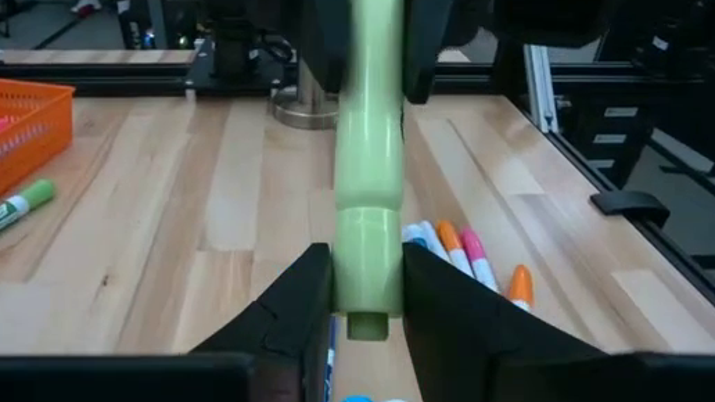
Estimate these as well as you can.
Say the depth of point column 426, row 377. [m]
0.088 metres

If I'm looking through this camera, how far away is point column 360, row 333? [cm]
9.5 centimetres

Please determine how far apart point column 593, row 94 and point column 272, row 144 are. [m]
0.451 metres

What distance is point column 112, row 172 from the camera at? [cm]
41.3 centimetres

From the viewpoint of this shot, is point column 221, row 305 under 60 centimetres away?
Yes

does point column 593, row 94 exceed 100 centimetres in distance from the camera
No

